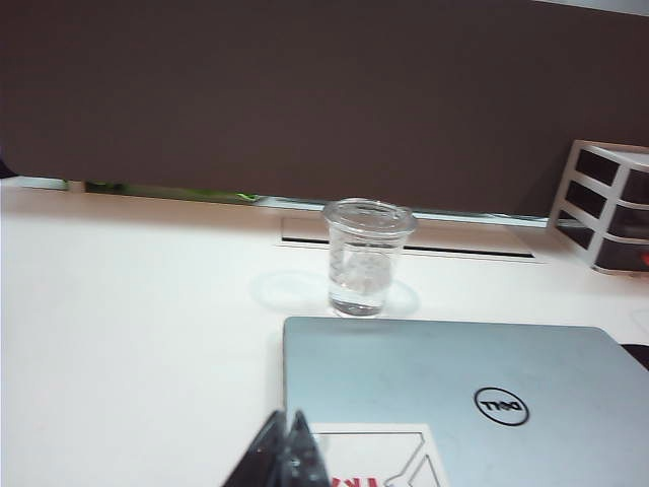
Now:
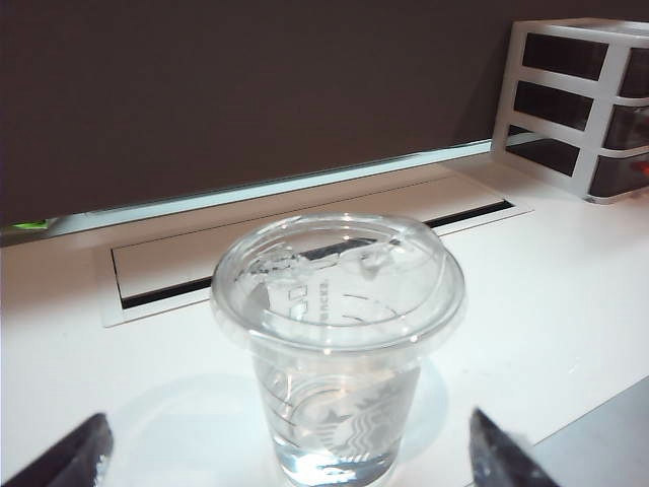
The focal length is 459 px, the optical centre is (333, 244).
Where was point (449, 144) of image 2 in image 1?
[514, 213]
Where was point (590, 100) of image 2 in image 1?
[605, 199]
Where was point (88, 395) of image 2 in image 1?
[259, 262]
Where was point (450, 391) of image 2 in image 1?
[420, 310]
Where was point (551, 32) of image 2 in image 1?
[592, 151]
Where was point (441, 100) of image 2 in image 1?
[508, 181]
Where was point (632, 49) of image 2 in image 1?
[631, 170]
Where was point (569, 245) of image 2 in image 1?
[553, 284]
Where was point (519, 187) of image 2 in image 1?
[551, 251]
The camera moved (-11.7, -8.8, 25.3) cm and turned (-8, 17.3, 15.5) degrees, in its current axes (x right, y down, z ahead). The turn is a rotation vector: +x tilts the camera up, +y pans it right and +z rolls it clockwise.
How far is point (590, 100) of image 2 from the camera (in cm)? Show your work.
Match in image 1: (605, 199)
Lens distortion: small
Corrected for the turn = (605, 199) rotated by (8, -17.3, -15.5) degrees = (421, 94)
Disparity in x = 421 − 590 = -169 px
Pixels from centre = 421 − 333 = 88 px
Depth = (focal length × move right − pixels from centre × move ahead) / disparity = (459 × (-11.7) − 88 × 25.3) / (-169) = (-5370.3 − 2226.4) / (-169) = -7596.7 / (-169) = 45.0 cm
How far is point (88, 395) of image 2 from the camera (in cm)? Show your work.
Match in image 1: (259, 262)
Lens distortion: small
Corrected for the turn = (259, 262) rotated by (8, -17.3, -15.5) degrees = (106, 238)
Disparity in y = 238 − 395 = -157 px
Pixels from centre = 238 − 244 = -6 px
Depth = (focal length × move down − pixels from centre × move ahead) / disparity = (459 × (-8.8) − (-6) × 25.3) / (-157) = (-4039.2 − (-151.8)) / (-157) = -3887.4 / (-157) = 24.8 cm
